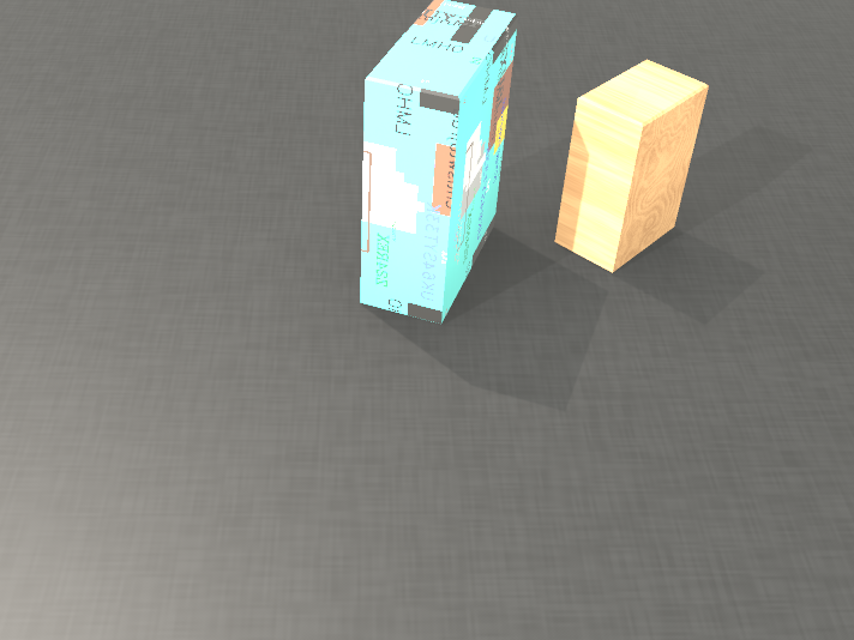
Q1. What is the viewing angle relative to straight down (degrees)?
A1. 50

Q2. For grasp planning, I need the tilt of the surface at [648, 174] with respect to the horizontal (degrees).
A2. 90

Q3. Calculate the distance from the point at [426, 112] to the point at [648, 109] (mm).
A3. 83

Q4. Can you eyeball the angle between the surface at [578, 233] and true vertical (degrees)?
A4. 0

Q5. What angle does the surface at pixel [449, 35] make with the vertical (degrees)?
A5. 90

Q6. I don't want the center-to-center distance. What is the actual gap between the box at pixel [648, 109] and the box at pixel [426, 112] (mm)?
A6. 23

